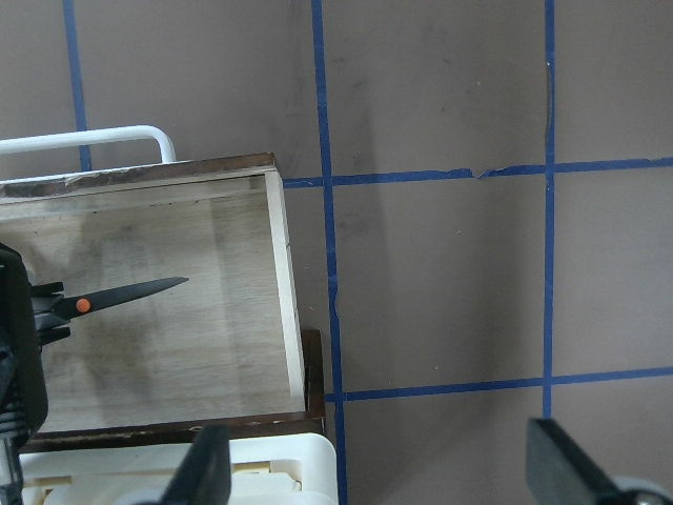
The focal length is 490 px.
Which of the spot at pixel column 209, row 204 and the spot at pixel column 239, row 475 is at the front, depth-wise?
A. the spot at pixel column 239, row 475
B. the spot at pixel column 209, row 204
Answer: A
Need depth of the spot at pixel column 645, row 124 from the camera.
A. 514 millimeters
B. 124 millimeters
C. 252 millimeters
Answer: A
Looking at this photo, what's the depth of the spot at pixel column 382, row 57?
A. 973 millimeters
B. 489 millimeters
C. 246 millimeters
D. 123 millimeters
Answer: B
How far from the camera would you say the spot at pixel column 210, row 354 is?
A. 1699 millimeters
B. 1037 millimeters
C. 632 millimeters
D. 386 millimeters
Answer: D
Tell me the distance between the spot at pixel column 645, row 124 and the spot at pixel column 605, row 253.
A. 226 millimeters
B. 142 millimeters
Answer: B
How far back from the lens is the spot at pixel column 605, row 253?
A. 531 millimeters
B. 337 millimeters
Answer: A
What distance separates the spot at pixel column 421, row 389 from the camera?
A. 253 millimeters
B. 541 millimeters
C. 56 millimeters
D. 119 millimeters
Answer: B
